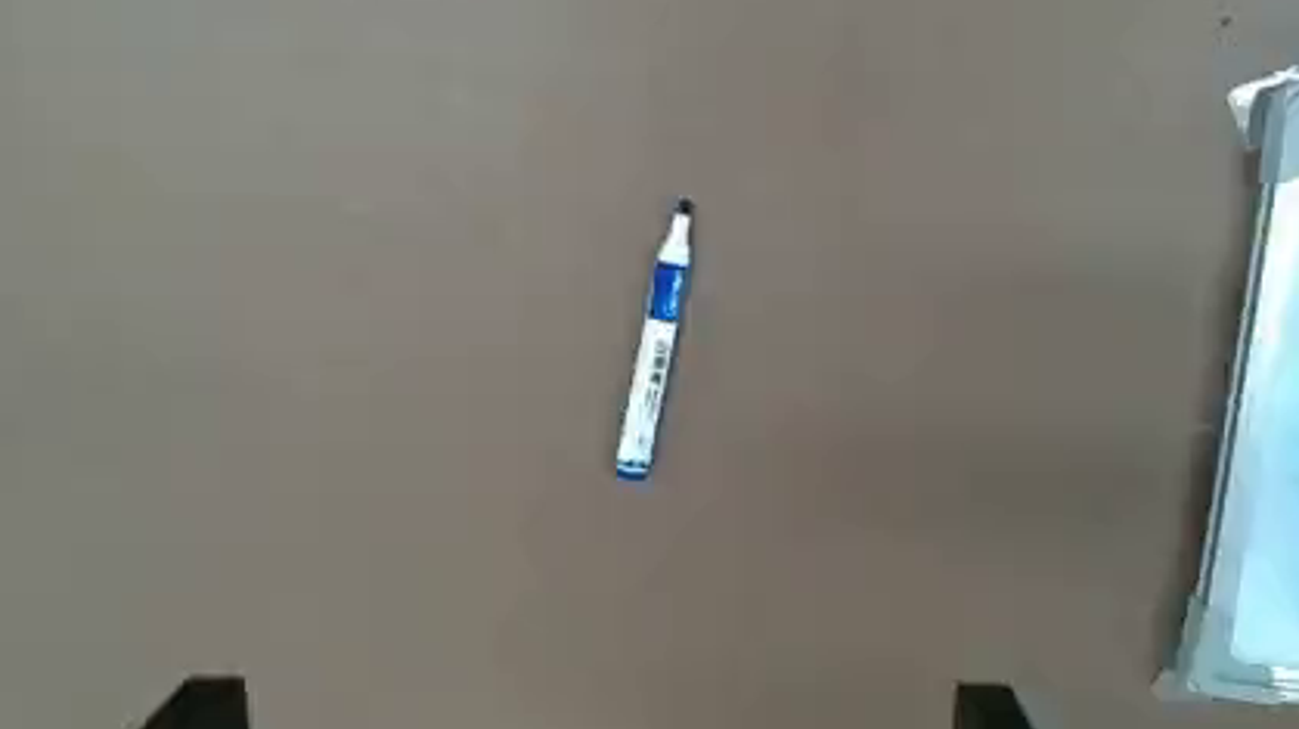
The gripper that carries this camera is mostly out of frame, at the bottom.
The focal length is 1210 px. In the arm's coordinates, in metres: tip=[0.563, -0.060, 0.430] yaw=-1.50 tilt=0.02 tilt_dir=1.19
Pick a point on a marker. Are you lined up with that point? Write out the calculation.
Marker: at (658, 339)
Going straight down, the gripper lands at: (685, 311)
Gap right in the image ≈ -0.013 m
Gap up in the image ≈ -0.012 m
Image right, in the arm's axes = (cos(yaw), sin(yaw)) = (cos(-1.50), sin(-1.50)) = (0.071, -0.997)
Image up, in the arm's axes = (-sin(yaw), cos(yaw)) = (0.997, 0.071)
Move = gap right × image right + gap up × image up = -0.013 × (0.071, -0.997) + (-0.012) × (0.997, 0.071) = (-0.013, 0.012) m
New position = tip + move = (0.563, -0.060) + (-0.013, 0.012) = (0.550, -0.048) m
Distance to move = √((-0.013)² + 0.012²) = 0.018 m
Lined up (within 0.02 m)? 0.018 < 0.02, so yes
